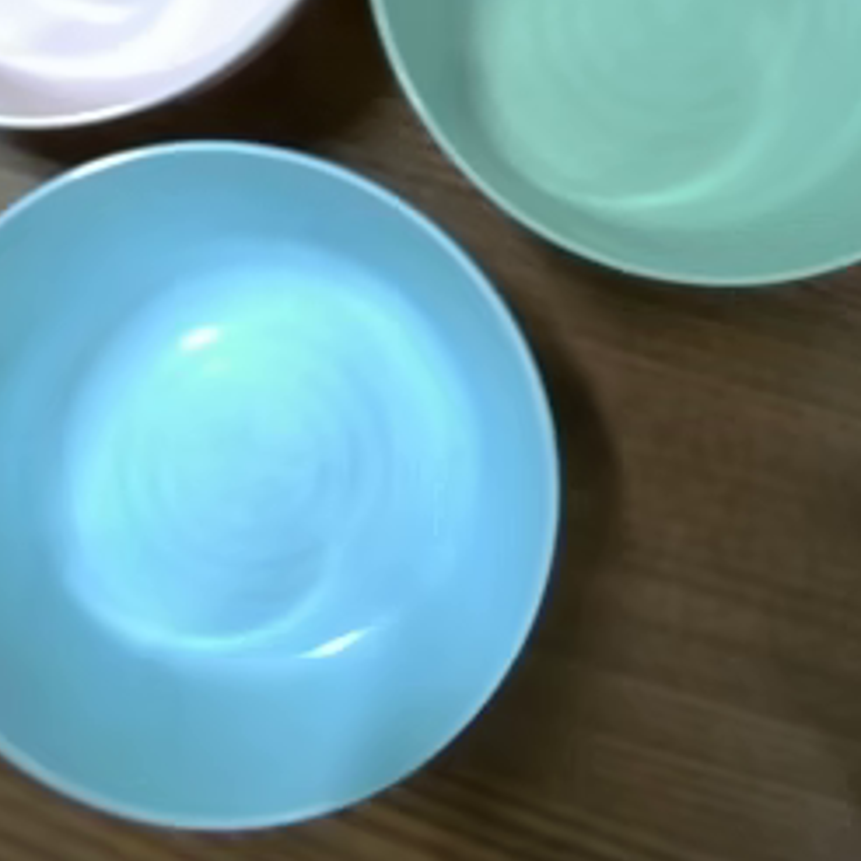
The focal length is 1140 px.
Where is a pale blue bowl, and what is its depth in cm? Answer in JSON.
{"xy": [215, 484], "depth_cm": 24.3}
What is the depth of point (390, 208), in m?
0.194
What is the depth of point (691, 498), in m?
0.238
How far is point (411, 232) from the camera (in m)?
0.198
